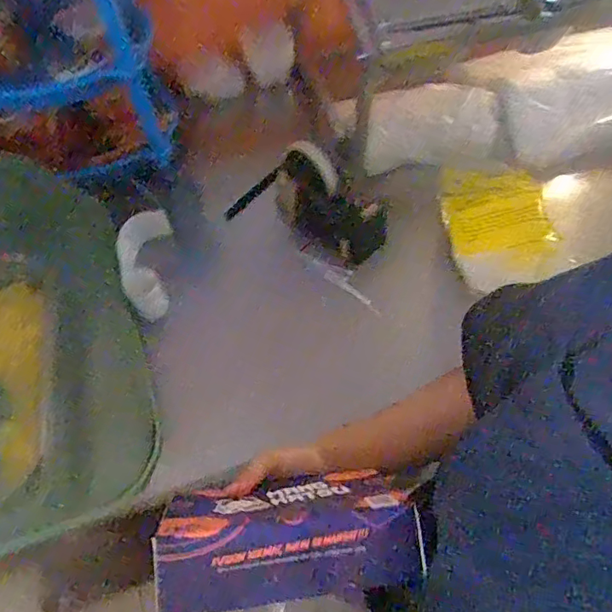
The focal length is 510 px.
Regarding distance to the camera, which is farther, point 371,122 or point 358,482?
point 371,122

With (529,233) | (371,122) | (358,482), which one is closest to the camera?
(358,482)

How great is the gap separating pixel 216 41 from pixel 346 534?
0.74 m

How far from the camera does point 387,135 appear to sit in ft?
2.34

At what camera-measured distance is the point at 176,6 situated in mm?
741

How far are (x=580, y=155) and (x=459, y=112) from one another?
19.8 cm

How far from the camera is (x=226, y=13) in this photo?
2.373 feet

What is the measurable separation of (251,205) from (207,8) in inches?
11.61

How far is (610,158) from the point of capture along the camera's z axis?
2.478 feet

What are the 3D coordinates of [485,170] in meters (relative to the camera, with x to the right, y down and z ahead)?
(0.256, -0.194, 0.725)

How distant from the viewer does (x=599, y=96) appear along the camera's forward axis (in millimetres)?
705

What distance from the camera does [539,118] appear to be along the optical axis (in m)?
0.71

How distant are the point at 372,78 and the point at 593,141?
33.9 centimetres

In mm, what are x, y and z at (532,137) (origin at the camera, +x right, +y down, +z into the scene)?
(320, -238, 720)

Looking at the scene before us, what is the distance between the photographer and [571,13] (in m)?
0.56

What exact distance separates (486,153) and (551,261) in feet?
0.65

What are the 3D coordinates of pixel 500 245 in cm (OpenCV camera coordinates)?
(24.1, -7.4, 63.0)

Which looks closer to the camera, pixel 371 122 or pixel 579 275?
pixel 579 275

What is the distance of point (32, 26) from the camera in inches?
23.87

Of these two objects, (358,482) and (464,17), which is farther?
(464,17)

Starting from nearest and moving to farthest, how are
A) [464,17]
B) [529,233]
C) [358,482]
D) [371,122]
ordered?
[358,482], [464,17], [529,233], [371,122]

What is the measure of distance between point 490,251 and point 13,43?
633 mm

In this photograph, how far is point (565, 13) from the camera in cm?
55.6
